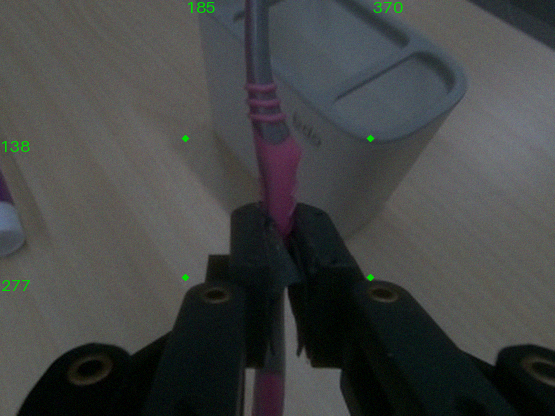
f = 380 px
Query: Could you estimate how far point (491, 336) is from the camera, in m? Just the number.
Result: 0.247
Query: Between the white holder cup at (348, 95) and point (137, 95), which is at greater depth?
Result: point (137, 95)
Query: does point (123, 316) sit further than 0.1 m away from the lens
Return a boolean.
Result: true
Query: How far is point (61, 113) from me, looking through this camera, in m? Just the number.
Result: 0.296
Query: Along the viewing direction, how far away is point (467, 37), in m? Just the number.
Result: 0.388
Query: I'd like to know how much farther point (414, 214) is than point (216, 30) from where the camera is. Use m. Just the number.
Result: 0.081
